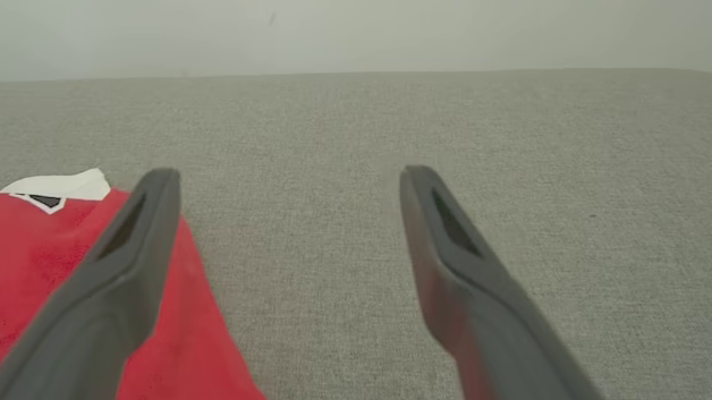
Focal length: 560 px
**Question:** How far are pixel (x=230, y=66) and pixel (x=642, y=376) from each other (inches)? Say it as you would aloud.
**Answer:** Twenty-one inches

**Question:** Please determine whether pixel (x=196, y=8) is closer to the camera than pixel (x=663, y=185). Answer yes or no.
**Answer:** No

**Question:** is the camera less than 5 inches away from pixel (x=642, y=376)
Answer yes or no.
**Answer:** No

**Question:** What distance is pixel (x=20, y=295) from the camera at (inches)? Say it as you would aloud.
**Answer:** Eight inches

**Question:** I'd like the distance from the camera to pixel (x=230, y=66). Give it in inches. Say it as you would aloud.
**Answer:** Twenty-six inches

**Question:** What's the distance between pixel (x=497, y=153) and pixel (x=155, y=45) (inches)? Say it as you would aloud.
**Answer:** Eighteen inches

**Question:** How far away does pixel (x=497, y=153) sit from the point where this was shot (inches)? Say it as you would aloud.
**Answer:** Fifteen inches

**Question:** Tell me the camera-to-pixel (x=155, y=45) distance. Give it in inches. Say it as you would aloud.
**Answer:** Twenty-five inches

